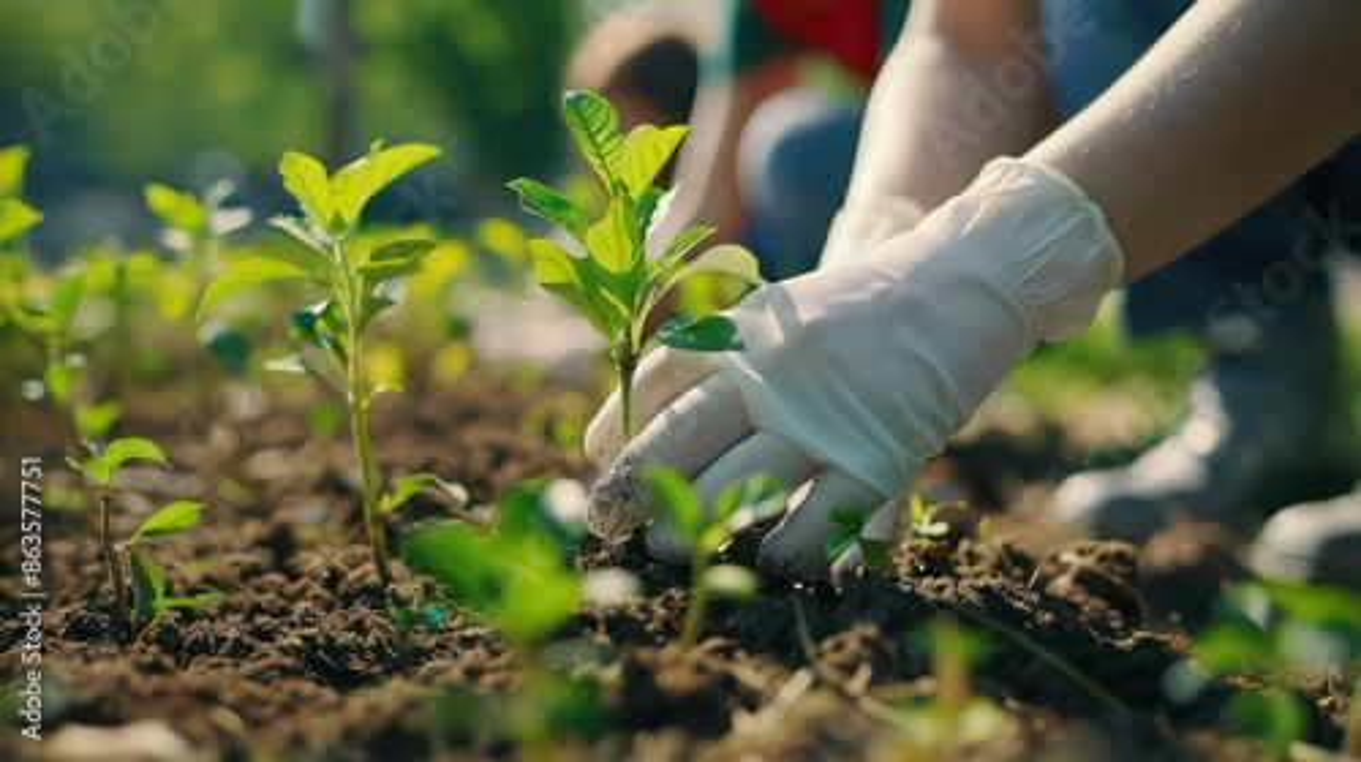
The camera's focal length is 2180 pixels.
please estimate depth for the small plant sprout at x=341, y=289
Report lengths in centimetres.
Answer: 77.2 cm
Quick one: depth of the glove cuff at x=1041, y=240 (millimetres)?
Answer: 772 mm
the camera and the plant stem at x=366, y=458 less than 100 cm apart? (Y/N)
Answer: Y
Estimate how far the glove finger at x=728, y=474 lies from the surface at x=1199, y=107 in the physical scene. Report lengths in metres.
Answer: 0.216 m
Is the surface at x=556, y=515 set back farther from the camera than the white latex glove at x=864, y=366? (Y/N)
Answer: N
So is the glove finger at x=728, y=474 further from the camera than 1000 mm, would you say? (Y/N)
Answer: N
